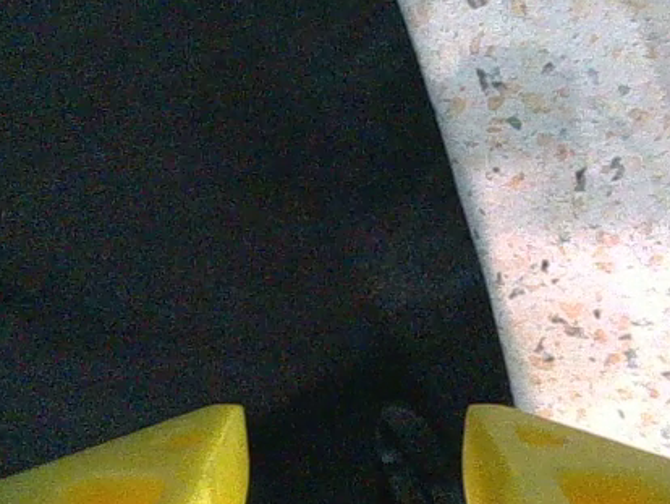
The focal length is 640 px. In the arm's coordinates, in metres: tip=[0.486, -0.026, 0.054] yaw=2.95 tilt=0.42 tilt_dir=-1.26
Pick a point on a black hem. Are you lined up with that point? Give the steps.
Black hem: at (416, 486)
Spot straight below the gripper: (393, 352)
Offset right in the image ≈ 0.005 m
Offset up in the image ≈ -0.029 m
Image right, in the arm's axes = (cos(yaw), sin(yaw)) = (cos(2.95), sin(2.95)) = (-0.982, 0.190)
Image up, in the arm's axes = (-sin(yaw), cos(yaw)) = (-0.190, -0.982)
Move = offset right × image right + offset up × image up = 0.005 × (-0.982, 0.190) + (-0.029) × (-0.190, -0.982) = (0.001, 0.029) m
Target = tip + move = (0.486, -0.026) + (0.001, 0.029) = (0.487, 0.003) m
Length of the move = √(0.001² + 0.029²) = 0.029 m
Lined up (within 0.02 m)? 0.029 ≥ 0.02, so no
